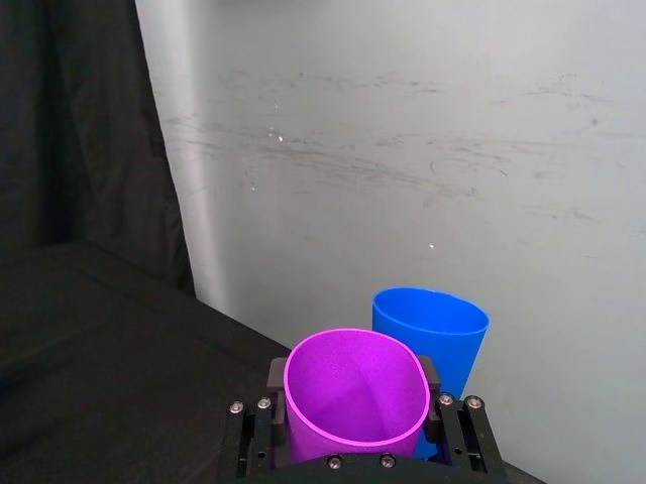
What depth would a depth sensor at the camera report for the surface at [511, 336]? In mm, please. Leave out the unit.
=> 615
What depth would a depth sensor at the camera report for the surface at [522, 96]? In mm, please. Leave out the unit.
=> 499
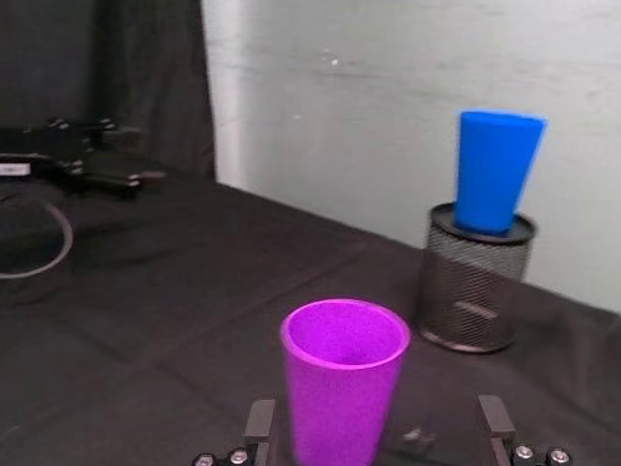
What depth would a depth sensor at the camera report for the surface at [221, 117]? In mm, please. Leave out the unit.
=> 1166
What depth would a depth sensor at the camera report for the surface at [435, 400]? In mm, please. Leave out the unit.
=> 320
